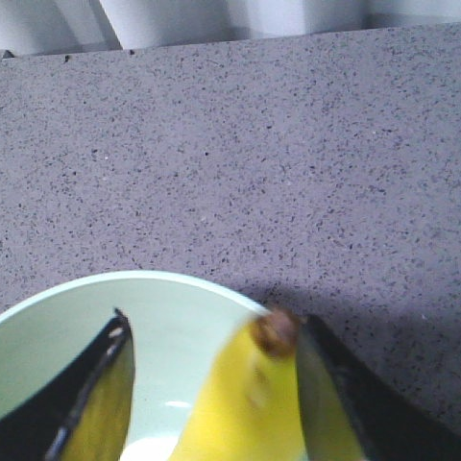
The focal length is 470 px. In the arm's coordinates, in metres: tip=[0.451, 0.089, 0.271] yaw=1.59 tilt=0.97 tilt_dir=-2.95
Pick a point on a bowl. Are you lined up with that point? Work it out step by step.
Bowl: pixel (183, 316)
Spot straight below the gripper: (243, 384)
Error right in the picture ≈ -0.031 m
Error up in the picture ≈ 0.041 m
Picture right, in the arm's axes = (cos(yaw), sin(yaw)) = (cos(1.59), sin(1.59)) = (-0.019, 1.000)
Picture up, in the arm's axes = (-sin(yaw), cos(yaw)) = (-1.000, -0.019)
Move = error right · picture right + error up · picture up = -0.031 · (-0.019, 1.000) + 0.041 · (-1.000, -0.019) = (-0.040, -0.032) m
New position = tip + move = (0.451, 0.089) + (-0.040, -0.032) = (0.411, 0.057) m
Distance to move = √((-0.040)² + (-0.032)²) = 0.051 m
Lined up (within 0.02 m)? 0.051 ≥ 0.02, so no
